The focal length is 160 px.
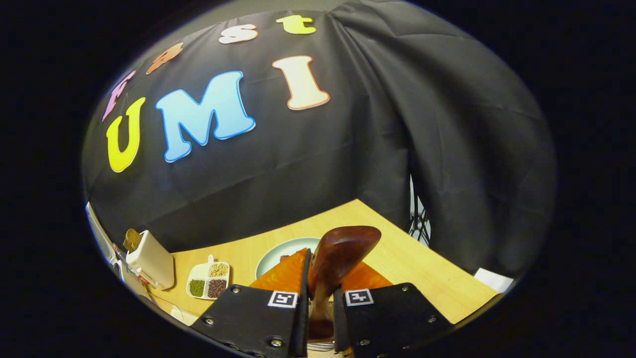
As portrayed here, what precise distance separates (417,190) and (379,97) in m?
0.475

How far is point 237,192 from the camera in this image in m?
0.506

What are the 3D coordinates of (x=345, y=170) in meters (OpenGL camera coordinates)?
(0.101, 0.054, -0.604)

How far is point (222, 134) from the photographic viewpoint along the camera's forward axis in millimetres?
448

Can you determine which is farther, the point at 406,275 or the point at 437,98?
the point at 437,98

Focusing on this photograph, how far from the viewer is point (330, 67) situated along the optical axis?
1.676 feet

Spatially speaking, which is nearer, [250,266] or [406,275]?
[406,275]

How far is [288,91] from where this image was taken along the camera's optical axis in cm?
49.1

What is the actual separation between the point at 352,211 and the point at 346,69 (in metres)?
0.667

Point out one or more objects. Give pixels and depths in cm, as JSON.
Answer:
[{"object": "glossy wooden spoon", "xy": [342, 253], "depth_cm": 6.4}, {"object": "divided white dish", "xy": [205, 279], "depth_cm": 25.5}]

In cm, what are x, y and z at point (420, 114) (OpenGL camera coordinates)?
(37.6, 28.8, -45.8)

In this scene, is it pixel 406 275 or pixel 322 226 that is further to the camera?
pixel 322 226

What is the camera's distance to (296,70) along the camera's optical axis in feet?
1.570

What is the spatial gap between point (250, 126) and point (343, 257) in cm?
54.4

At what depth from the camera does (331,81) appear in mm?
524

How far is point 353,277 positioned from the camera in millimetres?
86

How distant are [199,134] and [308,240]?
0.520 metres

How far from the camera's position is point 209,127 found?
1.384 ft
